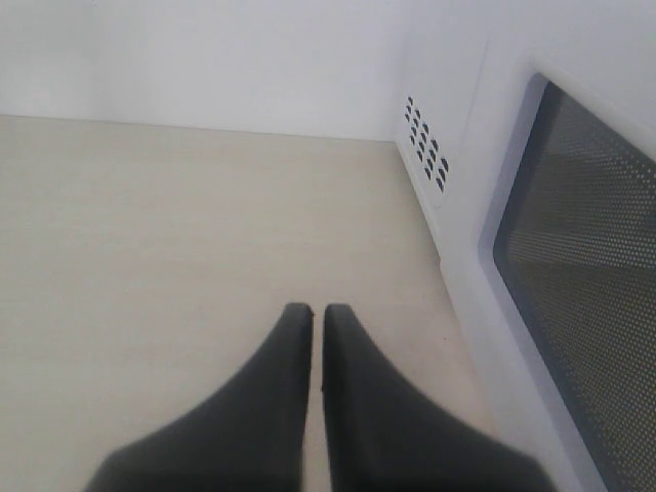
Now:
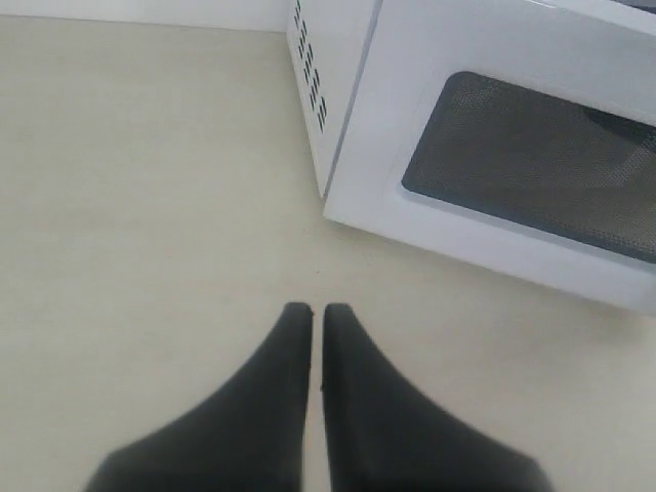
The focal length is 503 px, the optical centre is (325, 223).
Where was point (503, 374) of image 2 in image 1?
out of view
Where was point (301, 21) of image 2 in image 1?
[414, 110]
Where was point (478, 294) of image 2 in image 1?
hidden
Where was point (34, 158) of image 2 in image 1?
[156, 220]
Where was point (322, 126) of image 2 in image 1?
[442, 186]
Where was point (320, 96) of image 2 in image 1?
[439, 159]
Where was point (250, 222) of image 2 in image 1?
[364, 284]
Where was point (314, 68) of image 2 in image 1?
[430, 140]
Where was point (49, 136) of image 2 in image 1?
[172, 205]
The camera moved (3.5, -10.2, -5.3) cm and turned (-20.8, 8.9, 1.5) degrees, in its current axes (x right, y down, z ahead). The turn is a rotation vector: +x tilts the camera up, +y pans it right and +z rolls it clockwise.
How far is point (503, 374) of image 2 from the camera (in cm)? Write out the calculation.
Same point in image 1: out of view, so can't triangulate
Depth ~ 42.1 cm
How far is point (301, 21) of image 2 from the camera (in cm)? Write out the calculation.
Same point in image 1: (414, 110)
Lens distortion: small
Corrected for the turn = (414, 110) rotated by (20.8, -8.9, -1.5) degrees = (336, -107)
Disparity in y = -107 - 21 = -128 px
Pixels from centre = -107 - 223 = -330 px
Depth = (focal length * move down - pixels from centre * move ahead) / disparity = (503 * (-10.2) - (-330) * (-5.3)) / (-128) = (-5130.6 - 1749) / (-128) = -6879.6 / (-128) = 53.7 cm
